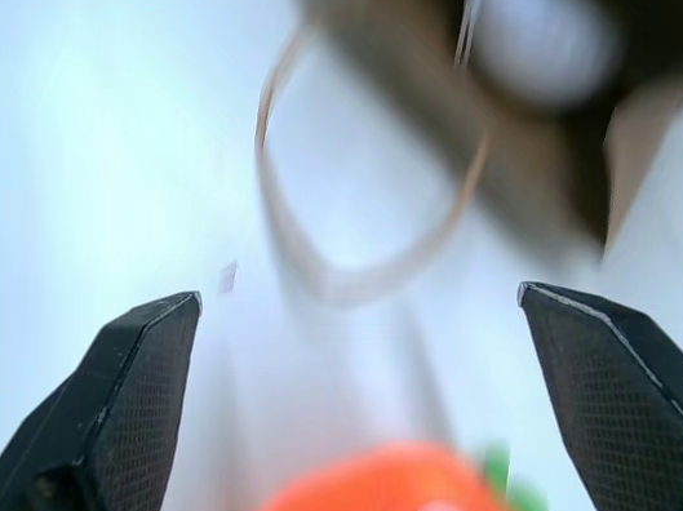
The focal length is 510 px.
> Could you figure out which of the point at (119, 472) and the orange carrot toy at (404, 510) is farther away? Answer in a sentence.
The orange carrot toy at (404, 510), it's more distant.
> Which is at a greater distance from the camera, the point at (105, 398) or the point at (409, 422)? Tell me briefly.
The point at (409, 422), I'd say.
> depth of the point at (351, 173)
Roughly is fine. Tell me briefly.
Maybe 21 centimetres.
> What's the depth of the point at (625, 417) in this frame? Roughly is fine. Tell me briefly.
7 centimetres.
